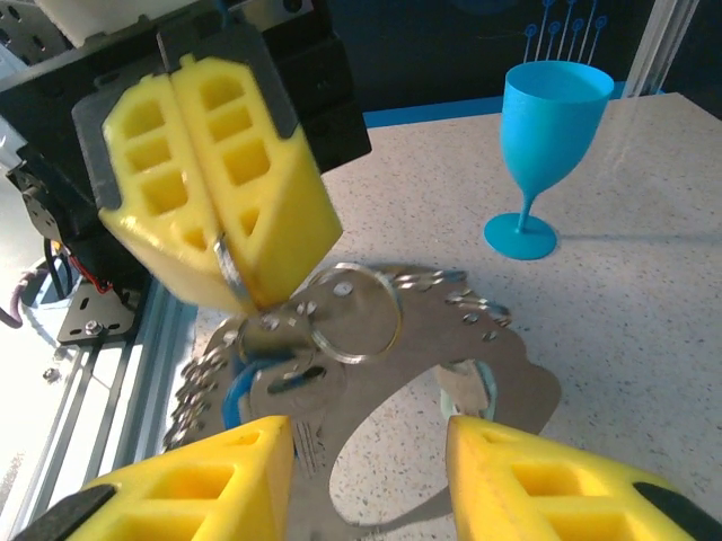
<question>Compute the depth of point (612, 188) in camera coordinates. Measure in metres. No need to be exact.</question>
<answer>approx. 0.52 metres</answer>
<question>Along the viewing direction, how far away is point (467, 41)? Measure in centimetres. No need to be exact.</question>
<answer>approx. 66 centimetres</answer>
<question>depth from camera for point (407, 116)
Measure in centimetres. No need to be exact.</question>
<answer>approx. 69 centimetres</answer>
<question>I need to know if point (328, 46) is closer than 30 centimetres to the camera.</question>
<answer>yes</answer>
